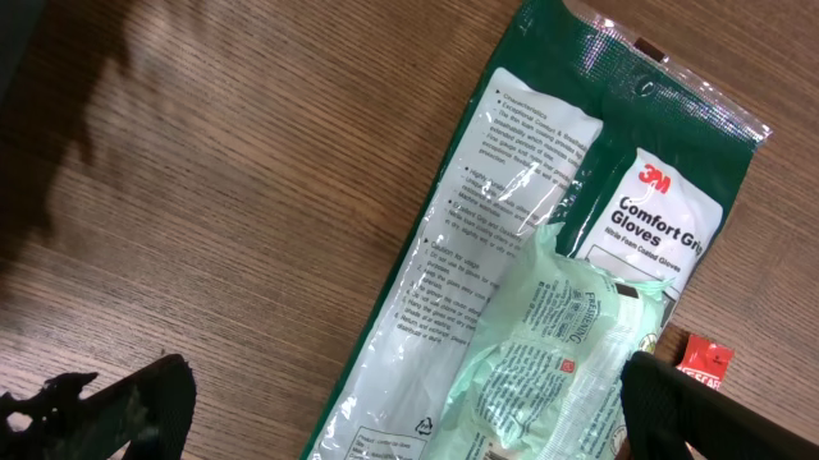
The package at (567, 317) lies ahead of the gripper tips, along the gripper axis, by 2 in.
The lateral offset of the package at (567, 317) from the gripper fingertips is 2 in to the right.
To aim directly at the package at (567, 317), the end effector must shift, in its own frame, down.
